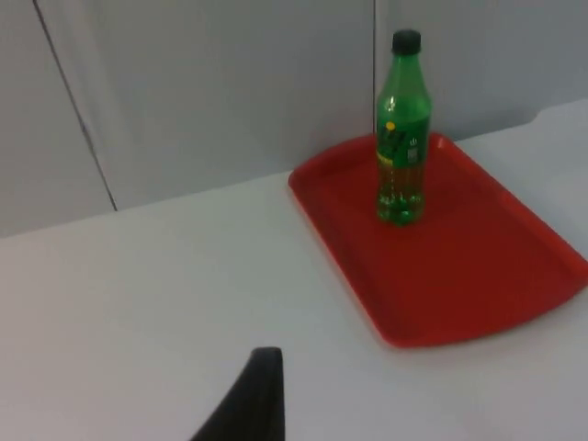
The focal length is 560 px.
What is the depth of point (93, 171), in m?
0.76
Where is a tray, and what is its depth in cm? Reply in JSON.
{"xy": [459, 266], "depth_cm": 66.6}
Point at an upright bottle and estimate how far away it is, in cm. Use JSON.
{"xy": [403, 129], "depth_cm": 63.1}
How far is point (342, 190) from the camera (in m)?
0.80
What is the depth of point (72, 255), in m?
0.74
